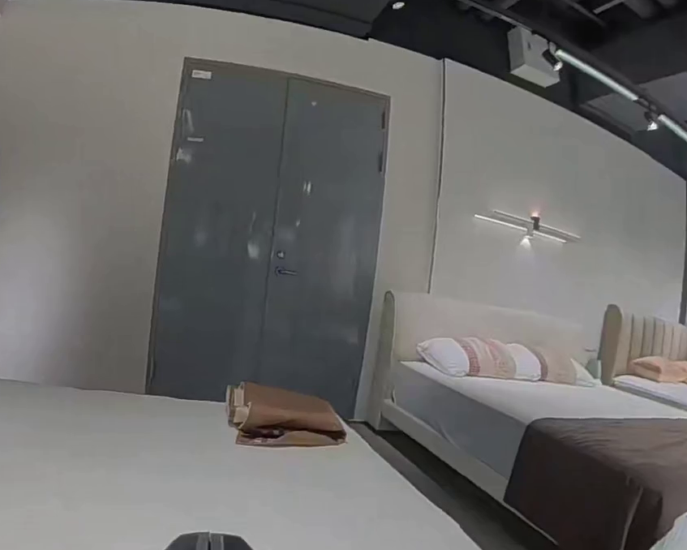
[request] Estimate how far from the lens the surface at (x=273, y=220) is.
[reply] 2.991 m
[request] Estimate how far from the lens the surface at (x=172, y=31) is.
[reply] 2.749 m
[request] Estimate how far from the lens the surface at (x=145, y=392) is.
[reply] 2.692 m
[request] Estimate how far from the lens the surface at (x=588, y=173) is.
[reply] 3.950 m
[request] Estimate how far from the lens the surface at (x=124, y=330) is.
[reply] 2.639 m
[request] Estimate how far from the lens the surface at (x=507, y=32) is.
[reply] 3.704 m
